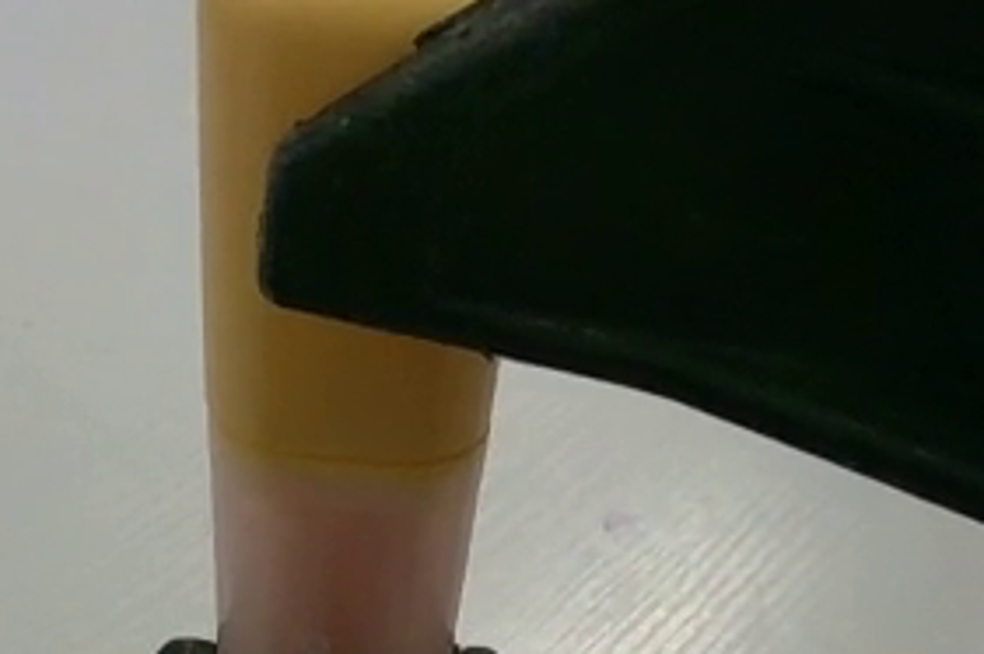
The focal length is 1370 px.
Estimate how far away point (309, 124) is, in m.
0.08
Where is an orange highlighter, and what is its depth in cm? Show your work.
Position in the image: (344, 431)
Endpoints: (207, 390), (489, 417)
Size in pixels = √((489 - 207)² + (417 - 390)²) = 283 px
Physical size ≈ 2.3 cm
Depth = focal length × physical size / size in pixels = 1370 × 2.3 / 283 = 11.1 cm
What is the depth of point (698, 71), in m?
0.07
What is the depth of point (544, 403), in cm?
39.0
